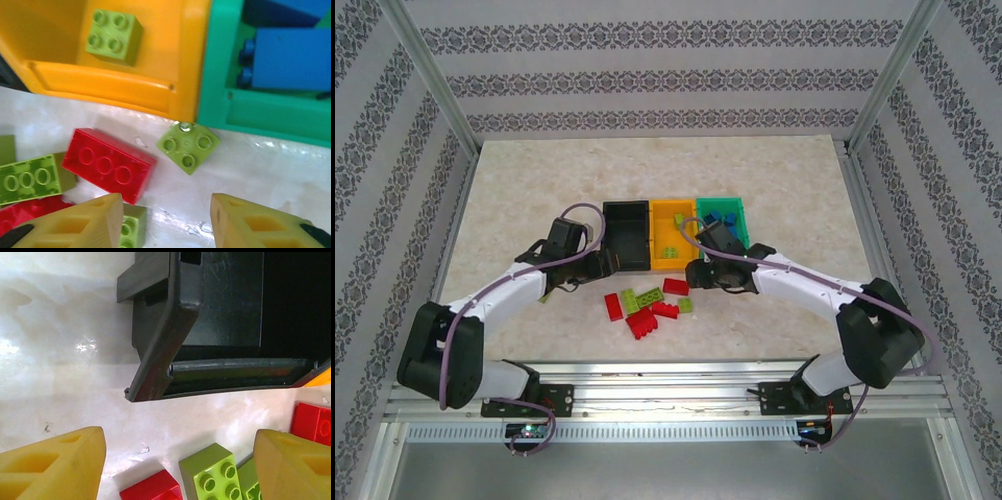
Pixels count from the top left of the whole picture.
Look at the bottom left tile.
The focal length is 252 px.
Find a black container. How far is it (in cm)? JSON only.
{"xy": [233, 289], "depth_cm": 17.6}
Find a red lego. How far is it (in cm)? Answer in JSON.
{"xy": [153, 488], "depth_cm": 14.5}
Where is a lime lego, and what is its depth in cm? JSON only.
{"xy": [211, 472], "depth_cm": 15.4}
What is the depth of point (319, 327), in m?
0.147
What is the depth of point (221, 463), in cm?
15.8
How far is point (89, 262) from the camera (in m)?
0.134
